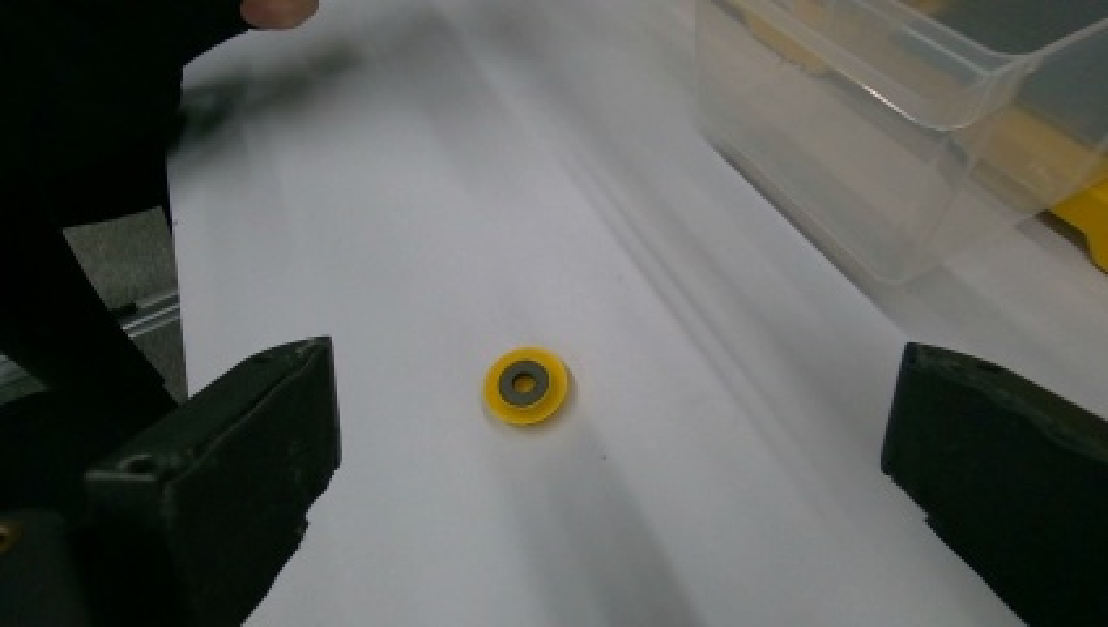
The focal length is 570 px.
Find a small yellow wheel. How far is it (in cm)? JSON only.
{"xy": [529, 374], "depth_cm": 20.4}
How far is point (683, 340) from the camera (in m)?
0.204
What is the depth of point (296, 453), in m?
0.077
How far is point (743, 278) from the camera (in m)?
0.215
